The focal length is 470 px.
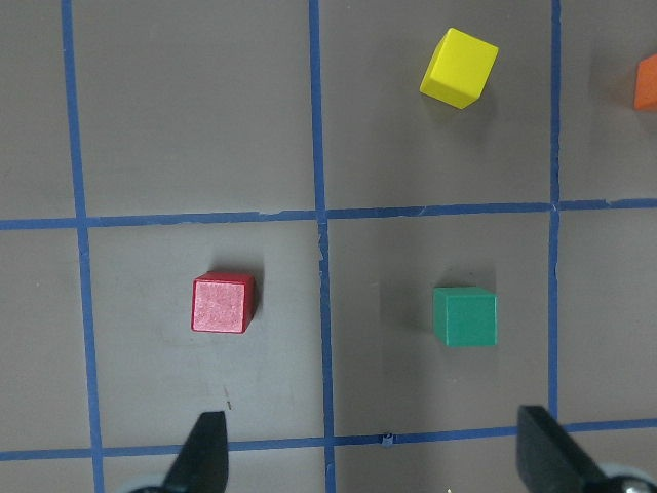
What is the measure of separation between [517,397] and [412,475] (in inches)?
5.49

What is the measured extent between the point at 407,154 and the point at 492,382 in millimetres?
256

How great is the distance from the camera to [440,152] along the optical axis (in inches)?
18.97

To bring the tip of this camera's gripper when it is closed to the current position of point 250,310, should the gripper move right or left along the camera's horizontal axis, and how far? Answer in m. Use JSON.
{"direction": "left", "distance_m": 0.095}

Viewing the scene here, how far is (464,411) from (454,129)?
0.294 m

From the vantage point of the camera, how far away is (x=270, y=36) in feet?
1.529

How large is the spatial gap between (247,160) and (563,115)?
0.323 m

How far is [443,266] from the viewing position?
1.611 ft

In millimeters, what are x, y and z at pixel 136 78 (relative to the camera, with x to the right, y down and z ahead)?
(-193, -163, 464)

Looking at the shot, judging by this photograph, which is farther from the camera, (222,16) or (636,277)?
(636,277)

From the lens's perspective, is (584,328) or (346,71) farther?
(584,328)

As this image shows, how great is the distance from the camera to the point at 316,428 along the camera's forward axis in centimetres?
49.9

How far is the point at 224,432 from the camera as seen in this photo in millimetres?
142

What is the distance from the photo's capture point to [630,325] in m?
0.504

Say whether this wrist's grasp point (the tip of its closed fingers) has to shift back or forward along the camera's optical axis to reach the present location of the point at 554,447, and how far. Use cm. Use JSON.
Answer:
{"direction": "back", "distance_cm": 4.0}

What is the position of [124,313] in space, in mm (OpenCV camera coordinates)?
(-211, 69, 482)

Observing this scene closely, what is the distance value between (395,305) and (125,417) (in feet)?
0.991

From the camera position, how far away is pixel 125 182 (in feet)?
1.547

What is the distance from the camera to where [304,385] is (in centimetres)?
49.5

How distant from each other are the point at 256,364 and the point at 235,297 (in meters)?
0.092

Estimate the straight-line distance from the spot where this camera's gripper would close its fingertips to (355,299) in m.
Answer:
0.330

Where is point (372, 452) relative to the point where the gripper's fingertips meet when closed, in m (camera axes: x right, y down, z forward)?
(0.030, 0.161, 0.343)

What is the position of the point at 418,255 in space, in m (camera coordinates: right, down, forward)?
(0.088, 0.010, 0.489)

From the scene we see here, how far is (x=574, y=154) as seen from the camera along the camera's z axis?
1.599ft

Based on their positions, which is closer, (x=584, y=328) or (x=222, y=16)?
(x=222, y=16)
